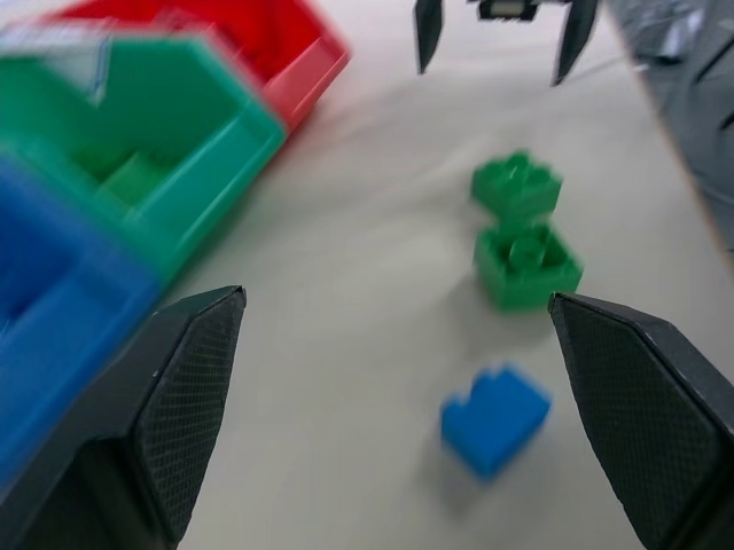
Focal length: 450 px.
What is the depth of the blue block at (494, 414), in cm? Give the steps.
Physical span: about 3.4 cm
Edge pixels: (456, 453), (529, 380)
Span in pixels = sqrt((529 - 456)^2 + (453 - 380)^2) = 103 px
Depth = focal length * physical span / span in pixels = 450 * 3.4 / 103 = 14.9 cm
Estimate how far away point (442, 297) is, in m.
0.196
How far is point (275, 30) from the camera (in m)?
0.335
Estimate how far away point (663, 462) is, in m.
0.065
